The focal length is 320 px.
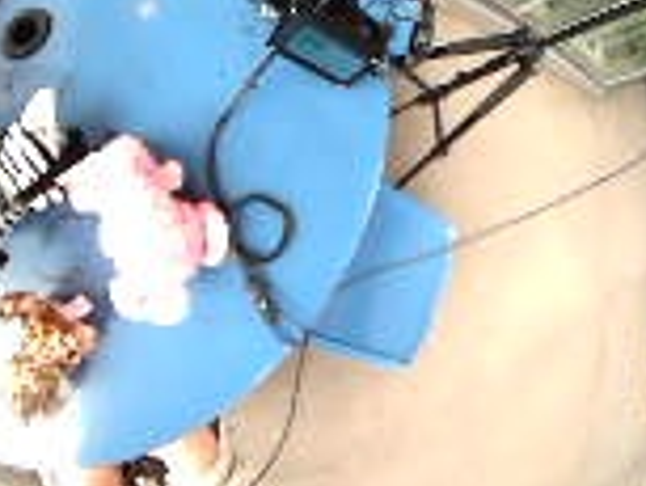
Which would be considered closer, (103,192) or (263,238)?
(103,192)

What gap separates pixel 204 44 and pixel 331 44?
0.17 metres

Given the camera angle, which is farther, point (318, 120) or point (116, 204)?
point (318, 120)

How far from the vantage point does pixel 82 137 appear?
306mm

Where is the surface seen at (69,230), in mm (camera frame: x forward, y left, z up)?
(313, 292, 6)

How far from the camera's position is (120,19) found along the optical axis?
310 millimetres

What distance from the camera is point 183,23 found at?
34.2cm

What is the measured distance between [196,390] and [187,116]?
1.092 ft

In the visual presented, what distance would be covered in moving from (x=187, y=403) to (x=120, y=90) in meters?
0.39

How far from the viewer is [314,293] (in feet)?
1.38

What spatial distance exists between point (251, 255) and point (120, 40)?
1.061 ft

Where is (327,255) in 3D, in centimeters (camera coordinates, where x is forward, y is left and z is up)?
(42.6, -0.5, -1.7)

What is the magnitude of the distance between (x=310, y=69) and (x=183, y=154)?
0.20m

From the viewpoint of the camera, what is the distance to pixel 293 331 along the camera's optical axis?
1.354ft

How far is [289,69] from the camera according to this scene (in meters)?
0.40

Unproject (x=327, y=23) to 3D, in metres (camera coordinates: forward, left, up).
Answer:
(0.331, 0.001, 0.264)

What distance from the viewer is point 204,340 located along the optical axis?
372 millimetres

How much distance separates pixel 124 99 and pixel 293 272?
30.0 centimetres

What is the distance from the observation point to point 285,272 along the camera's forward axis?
40.7cm

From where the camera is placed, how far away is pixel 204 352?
0.37 meters

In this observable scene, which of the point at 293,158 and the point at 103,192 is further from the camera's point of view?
the point at 293,158
